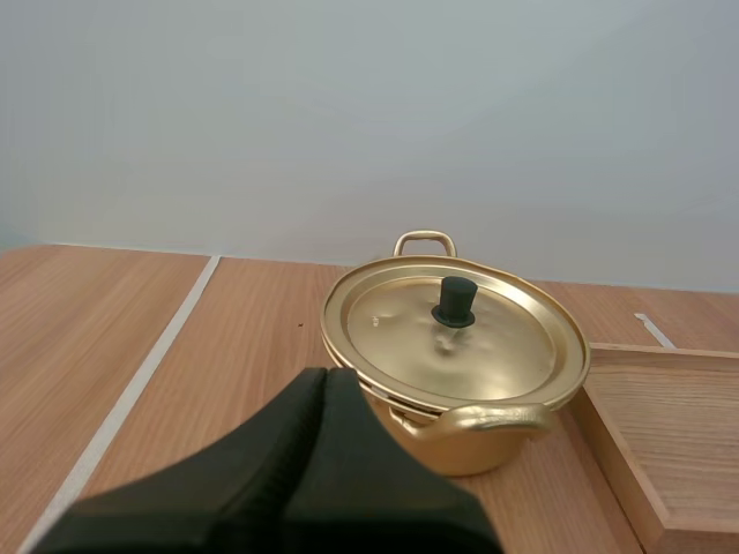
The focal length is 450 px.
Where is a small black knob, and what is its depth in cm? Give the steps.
Pixel: (453, 312)
Endpoints: (451, 327), (457, 278)
Size in pixels = sqrt((457 - 451)^2 + (327 - 278)^2) = 49 px
Actual size: about 3.1 cm
Distance from the camera = focal length * actual size / size in pixels = 450 * 3.1 / 49 = 28.5 cm
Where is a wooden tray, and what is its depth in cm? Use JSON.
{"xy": [655, 410], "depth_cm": 32.5}
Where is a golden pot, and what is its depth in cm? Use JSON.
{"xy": [465, 357], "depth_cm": 25.5}
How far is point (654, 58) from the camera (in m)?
0.394
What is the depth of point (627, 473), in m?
0.259
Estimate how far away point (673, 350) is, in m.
0.368
